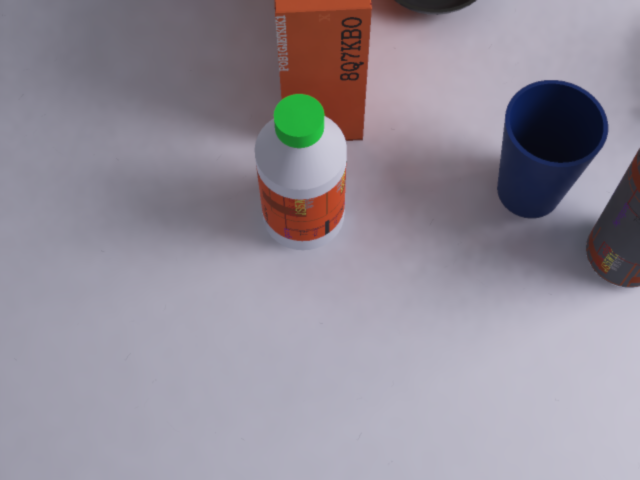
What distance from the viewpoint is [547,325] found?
0.634 m

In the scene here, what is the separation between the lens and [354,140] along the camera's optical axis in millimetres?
696

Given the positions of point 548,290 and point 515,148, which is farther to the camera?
point 548,290

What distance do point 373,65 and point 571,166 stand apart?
0.204 metres

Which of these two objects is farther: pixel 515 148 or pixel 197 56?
pixel 197 56

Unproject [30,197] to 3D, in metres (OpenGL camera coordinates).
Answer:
(-0.209, 0.031, -0.678)

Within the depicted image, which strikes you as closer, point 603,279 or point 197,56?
point 603,279

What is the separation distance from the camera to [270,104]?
0.712 meters

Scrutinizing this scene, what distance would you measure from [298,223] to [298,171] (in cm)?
5.8

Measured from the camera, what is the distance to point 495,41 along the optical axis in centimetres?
73.6

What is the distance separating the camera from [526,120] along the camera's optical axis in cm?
63.8

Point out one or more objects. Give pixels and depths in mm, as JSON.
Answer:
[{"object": "bottle", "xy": [301, 174], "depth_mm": 574}]

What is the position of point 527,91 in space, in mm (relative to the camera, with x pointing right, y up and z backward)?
(134, 96, -610)

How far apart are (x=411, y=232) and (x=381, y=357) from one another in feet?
0.312

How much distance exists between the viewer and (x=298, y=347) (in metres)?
0.628

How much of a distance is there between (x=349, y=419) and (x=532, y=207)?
0.632 ft

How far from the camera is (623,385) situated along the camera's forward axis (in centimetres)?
61.6

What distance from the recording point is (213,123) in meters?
0.705
